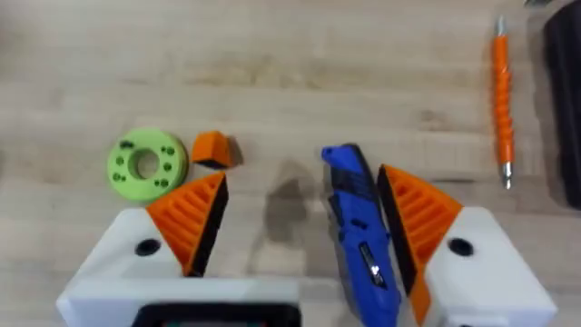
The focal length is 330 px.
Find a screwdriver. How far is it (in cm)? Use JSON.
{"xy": [501, 72], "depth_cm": 39.0}
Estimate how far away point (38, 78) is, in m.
0.428
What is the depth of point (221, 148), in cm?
36.0
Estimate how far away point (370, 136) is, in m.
0.398
